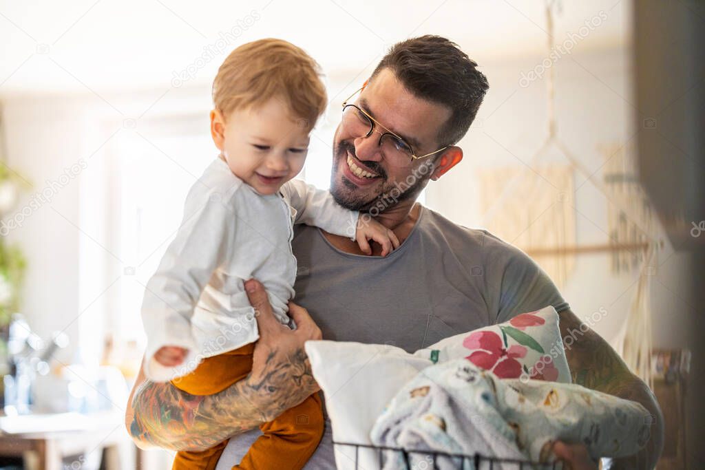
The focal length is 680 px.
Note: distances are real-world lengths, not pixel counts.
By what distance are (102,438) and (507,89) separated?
58.8 inches

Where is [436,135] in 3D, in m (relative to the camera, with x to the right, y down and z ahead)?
(0.13, -0.15, 1.02)

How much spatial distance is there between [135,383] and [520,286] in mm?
565

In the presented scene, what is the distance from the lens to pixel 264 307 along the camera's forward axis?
79cm

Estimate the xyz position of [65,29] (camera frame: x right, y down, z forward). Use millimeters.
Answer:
(-718, -512, 1707)

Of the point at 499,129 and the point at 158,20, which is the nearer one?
the point at 158,20

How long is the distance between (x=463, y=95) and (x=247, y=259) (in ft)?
1.52

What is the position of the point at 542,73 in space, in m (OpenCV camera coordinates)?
(0.63, -0.53, 2.25)

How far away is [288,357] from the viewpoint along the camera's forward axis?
80 centimetres

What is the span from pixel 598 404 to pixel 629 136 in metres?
1.68

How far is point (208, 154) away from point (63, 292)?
0.90m

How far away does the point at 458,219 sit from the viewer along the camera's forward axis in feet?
7.47

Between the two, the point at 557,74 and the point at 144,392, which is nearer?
the point at 144,392

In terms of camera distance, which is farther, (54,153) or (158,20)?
(54,153)

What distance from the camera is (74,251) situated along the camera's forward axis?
87.0 inches

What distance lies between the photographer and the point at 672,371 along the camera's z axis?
114cm

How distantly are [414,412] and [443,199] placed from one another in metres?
1.64

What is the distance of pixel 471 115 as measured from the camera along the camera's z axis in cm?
108

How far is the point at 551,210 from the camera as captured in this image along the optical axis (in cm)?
225

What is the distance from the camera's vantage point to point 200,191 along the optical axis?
2.45 ft

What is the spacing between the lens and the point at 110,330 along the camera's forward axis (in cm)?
190

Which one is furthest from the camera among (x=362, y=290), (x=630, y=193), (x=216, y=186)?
(x=630, y=193)

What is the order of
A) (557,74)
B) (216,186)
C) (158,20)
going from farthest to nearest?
1. (557,74)
2. (158,20)
3. (216,186)
